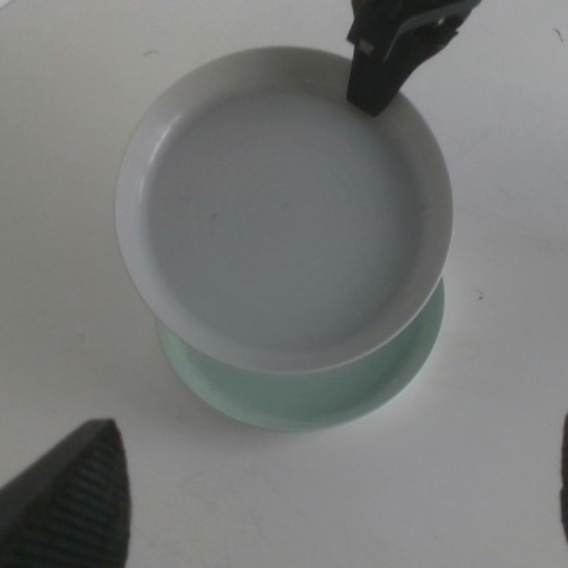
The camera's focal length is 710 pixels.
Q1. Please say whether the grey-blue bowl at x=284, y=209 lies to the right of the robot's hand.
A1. no

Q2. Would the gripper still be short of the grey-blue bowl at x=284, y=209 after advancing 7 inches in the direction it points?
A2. yes

